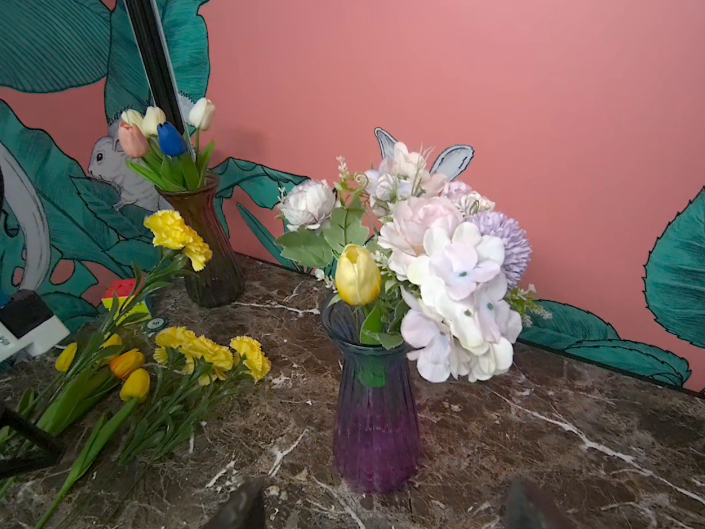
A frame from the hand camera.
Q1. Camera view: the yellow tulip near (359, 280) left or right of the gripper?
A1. left

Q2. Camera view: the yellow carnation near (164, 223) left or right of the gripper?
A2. left

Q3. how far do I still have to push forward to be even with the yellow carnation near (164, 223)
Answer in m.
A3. roughly 0.313 m

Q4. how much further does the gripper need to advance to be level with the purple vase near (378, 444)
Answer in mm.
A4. roughly 217 mm

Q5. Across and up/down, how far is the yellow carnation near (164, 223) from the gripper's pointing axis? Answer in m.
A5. left 0.231 m, then down 0.038 m

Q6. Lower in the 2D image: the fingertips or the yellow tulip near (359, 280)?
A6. the fingertips

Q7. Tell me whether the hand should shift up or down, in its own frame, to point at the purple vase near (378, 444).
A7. down

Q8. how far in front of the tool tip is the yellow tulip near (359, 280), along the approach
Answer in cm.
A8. roughly 16.8 cm

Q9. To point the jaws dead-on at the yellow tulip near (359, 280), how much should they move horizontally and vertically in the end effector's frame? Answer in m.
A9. left 0.018 m, then down 0.027 m

